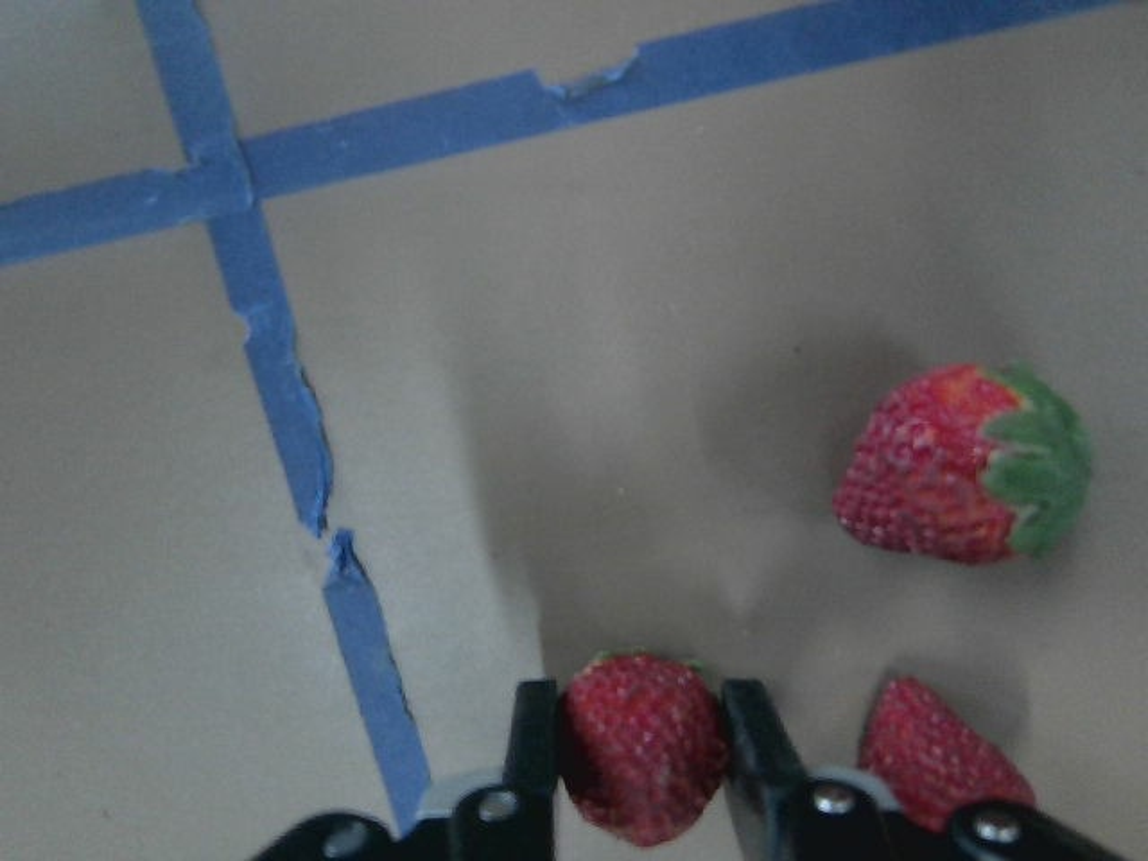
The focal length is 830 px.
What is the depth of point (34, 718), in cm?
16.5
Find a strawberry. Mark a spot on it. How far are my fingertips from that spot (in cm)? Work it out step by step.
Where the fingertips would meet: at (639, 733), depth ≈ 16.0 cm
Strawberry: at (965, 470), depth ≈ 11.8 cm
Ahead = object depth − fingertip depth = 11.8 − 16.0 = -4.2 cm
Right of the fingertips ≈ 4.3 cm
Down from the fingertips ≈ -5.2 cm
Total distance = √(ahead² + right² + down²) = √((-4.2)² + 4.3² + (-5.2)²) = 7.9 cm
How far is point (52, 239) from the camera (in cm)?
14.0
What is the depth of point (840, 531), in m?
0.15
